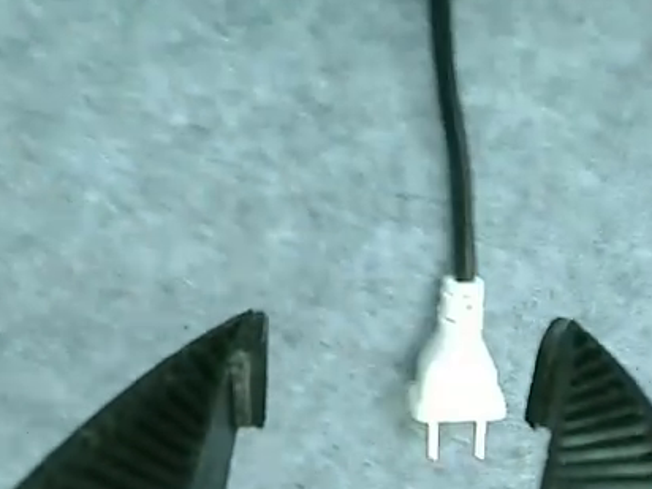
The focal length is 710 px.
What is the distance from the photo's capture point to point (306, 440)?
21.0 centimetres

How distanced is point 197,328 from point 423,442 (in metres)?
0.073

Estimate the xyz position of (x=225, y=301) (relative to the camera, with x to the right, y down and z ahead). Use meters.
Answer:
(-0.026, 0.015, 0.188)

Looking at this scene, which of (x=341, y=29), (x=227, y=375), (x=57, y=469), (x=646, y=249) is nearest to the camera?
(x=57, y=469)

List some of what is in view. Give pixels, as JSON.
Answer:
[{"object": "black cord", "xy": [448, 62]}]

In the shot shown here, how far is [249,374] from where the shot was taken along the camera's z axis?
4.50 inches

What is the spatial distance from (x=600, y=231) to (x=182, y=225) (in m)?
0.104

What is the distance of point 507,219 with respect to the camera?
0.578 ft

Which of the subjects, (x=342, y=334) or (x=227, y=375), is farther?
(x=342, y=334)

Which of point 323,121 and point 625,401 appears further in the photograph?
point 323,121

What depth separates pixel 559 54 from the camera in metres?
0.158

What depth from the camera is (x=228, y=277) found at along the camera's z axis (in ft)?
0.605

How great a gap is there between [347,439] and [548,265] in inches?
3.01

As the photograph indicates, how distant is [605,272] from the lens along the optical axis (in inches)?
7.21

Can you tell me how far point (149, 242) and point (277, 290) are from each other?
35mm

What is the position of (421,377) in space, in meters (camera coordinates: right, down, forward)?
(0.026, 0.036, 0.195)

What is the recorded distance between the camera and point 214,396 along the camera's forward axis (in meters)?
0.107

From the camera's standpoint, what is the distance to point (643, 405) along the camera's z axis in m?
0.102
